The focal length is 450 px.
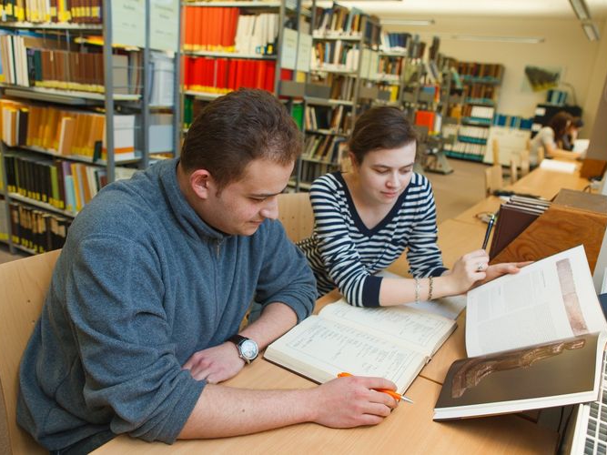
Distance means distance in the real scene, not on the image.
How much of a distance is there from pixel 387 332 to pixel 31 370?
0.78 m

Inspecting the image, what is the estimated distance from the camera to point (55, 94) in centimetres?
270

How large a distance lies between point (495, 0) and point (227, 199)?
849 cm

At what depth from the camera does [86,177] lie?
2.80 m

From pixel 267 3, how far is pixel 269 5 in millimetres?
36

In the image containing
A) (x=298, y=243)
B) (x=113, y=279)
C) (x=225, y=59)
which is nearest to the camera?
(x=113, y=279)

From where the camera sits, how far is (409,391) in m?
0.92

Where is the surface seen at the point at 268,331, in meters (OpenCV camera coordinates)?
(-0.08, 0.24, 1.06)

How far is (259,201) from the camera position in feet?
2.92

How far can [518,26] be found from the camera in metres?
9.07

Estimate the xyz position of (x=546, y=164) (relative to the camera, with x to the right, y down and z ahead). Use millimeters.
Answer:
(2550, -664, 4774)

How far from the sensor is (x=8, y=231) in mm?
3316

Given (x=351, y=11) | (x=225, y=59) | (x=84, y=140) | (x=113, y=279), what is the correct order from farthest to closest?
(x=351, y=11), (x=225, y=59), (x=84, y=140), (x=113, y=279)

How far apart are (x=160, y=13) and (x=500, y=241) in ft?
7.43

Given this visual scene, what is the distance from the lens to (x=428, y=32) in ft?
33.3

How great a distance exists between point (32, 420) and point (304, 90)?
3421mm

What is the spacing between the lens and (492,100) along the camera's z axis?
9672 mm

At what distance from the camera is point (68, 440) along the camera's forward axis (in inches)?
34.8

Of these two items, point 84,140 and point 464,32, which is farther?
point 464,32

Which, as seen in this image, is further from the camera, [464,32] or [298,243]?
[464,32]

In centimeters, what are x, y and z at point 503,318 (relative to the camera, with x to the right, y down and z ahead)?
(46, 21, 103)

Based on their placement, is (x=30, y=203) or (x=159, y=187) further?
(x=30, y=203)

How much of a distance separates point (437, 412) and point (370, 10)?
9803 millimetres
